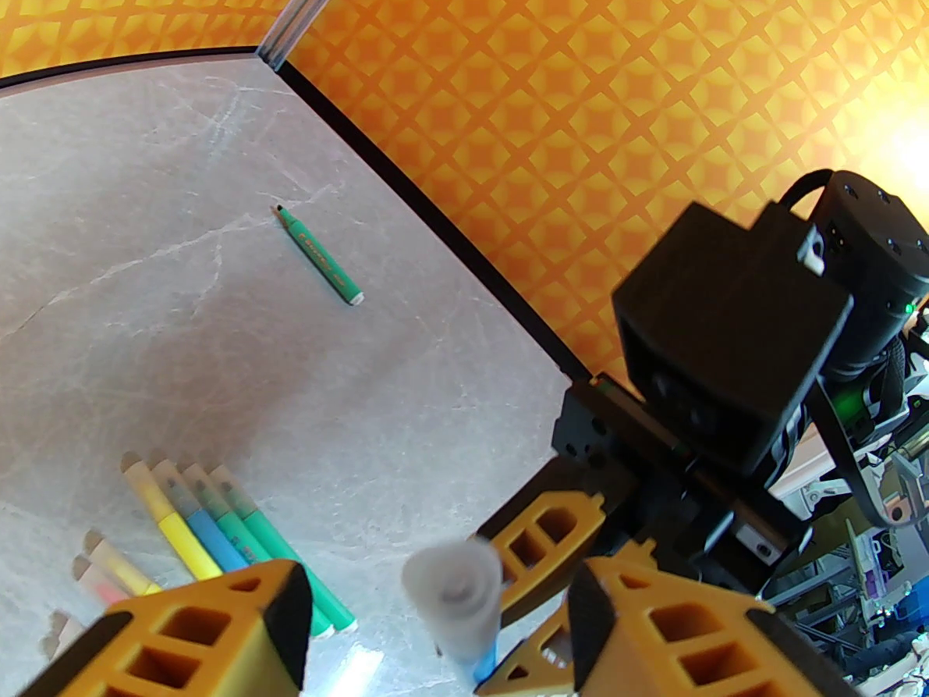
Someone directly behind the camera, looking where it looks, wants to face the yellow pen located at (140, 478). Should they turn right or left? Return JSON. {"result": "left"}
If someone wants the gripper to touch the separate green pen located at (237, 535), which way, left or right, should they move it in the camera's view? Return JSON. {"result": "left"}
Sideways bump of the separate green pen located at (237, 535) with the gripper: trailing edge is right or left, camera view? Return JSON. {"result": "right"}
